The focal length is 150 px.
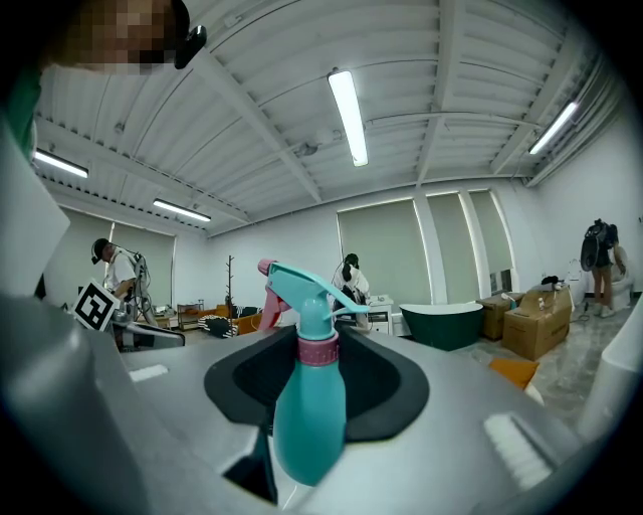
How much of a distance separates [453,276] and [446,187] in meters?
1.65

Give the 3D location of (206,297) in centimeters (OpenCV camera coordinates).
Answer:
(-341.3, 134.9, 391.6)

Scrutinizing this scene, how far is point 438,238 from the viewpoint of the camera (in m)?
2.28

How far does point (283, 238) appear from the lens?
10.718 feet

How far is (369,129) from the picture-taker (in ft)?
4.94

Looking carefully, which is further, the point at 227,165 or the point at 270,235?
the point at 270,235

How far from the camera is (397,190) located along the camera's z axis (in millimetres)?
2606

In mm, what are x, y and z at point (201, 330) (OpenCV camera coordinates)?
(-2868, 1897, 2936)

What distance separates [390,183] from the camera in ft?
7.88

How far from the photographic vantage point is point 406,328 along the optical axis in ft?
6.90

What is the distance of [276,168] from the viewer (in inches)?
82.64

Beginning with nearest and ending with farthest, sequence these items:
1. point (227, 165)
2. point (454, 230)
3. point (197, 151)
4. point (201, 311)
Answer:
point (197, 151)
point (227, 165)
point (454, 230)
point (201, 311)

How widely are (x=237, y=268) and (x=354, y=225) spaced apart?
2.99 metres

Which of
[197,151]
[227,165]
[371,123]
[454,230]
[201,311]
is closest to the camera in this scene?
[371,123]

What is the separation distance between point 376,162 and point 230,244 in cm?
392.9

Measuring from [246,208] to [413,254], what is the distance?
11.535 feet

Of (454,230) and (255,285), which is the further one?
(255,285)

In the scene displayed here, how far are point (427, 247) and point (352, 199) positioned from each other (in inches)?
65.39

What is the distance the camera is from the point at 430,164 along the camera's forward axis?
201.9 centimetres

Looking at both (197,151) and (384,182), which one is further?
(384,182)

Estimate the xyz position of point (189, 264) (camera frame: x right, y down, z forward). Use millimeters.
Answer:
(-3662, 318, 3539)

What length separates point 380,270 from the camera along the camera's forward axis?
2582 mm

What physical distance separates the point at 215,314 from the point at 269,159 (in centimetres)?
371.2
